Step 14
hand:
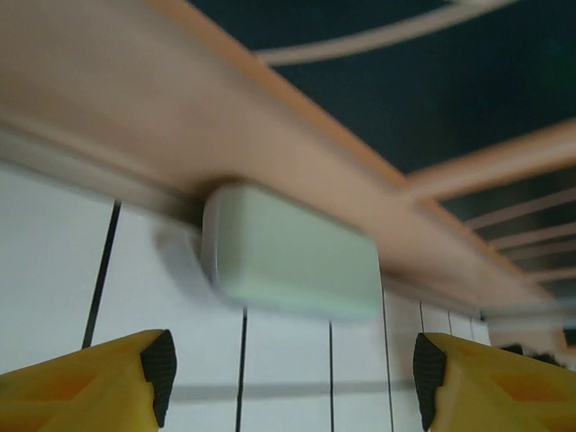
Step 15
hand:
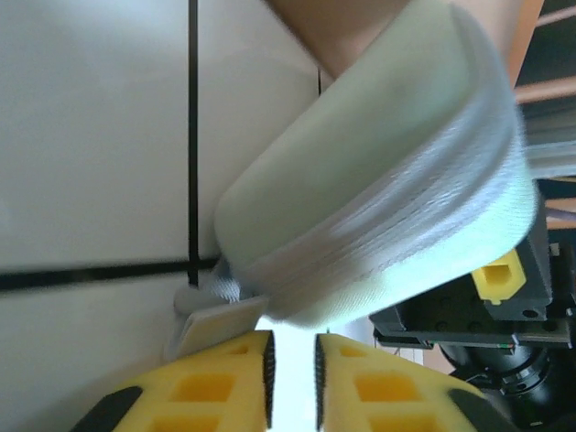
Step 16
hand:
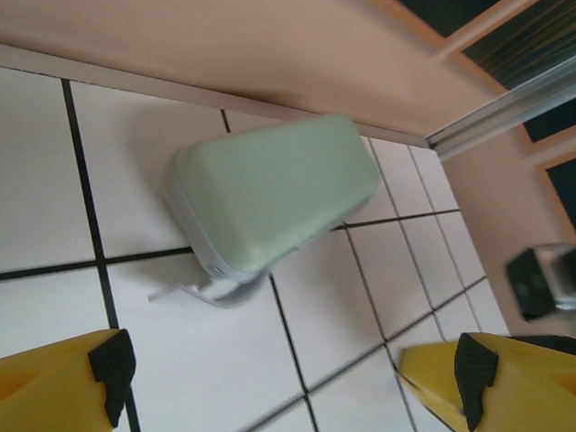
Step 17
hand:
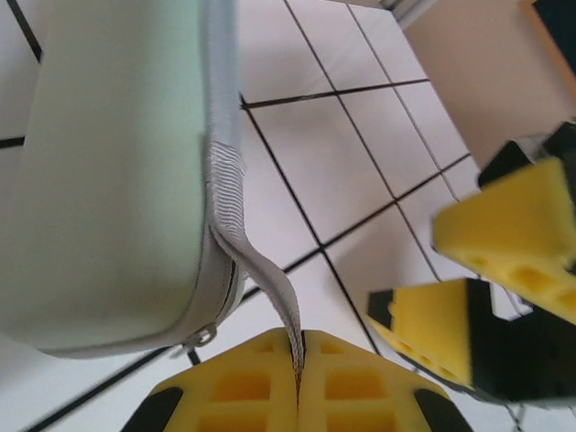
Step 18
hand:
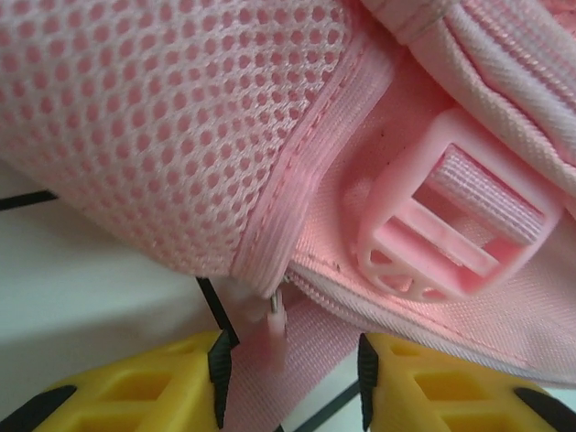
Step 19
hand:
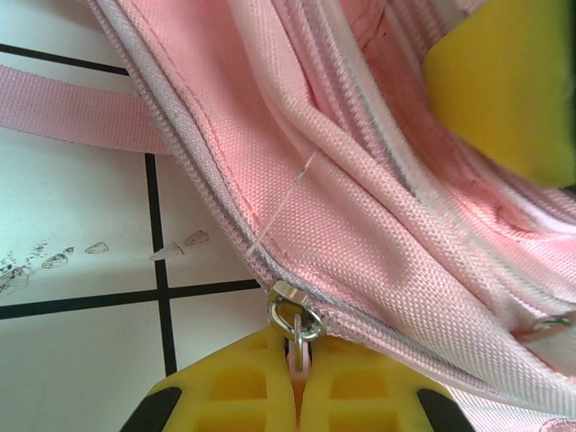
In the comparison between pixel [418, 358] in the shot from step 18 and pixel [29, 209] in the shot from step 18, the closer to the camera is pixel [418, 358] in the shot from step 18.
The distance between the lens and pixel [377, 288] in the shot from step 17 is 240 mm.
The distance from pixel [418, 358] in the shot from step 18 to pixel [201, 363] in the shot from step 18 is 45 mm.
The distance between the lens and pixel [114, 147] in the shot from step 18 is 65 mm.
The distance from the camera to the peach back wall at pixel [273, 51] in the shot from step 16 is 256 mm.
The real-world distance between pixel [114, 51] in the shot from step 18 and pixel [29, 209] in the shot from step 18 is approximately 73 mm.
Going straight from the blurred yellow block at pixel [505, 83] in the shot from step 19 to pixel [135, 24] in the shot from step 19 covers 77 mm.
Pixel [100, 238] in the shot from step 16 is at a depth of 170 mm.
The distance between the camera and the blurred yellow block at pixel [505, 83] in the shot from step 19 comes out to 56 mm.
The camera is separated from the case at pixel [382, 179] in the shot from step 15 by 75 mm.
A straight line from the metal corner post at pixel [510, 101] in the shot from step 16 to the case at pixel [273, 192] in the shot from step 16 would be 482 mm long.
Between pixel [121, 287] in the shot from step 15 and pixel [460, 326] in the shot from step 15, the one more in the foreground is pixel [121, 287] in the shot from step 15.
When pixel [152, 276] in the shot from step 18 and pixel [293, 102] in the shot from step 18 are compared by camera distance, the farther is pixel [152, 276] in the shot from step 18.
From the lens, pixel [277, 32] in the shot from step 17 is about 277 mm away.
